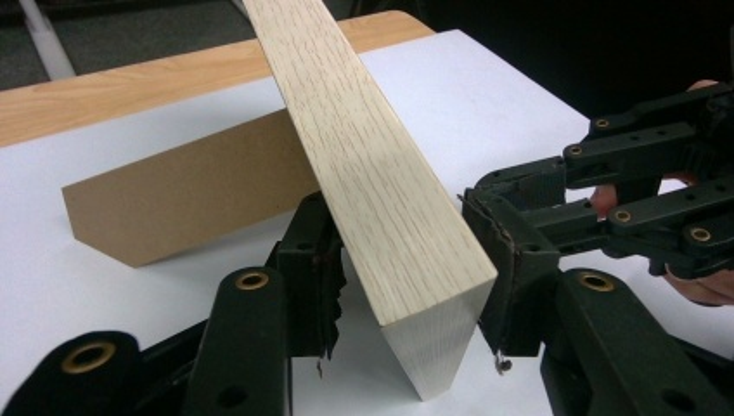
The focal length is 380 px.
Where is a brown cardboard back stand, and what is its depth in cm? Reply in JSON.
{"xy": [191, 200], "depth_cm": 22.2}
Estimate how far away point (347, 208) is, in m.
0.076
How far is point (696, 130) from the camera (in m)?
0.164
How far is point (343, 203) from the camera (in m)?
0.077
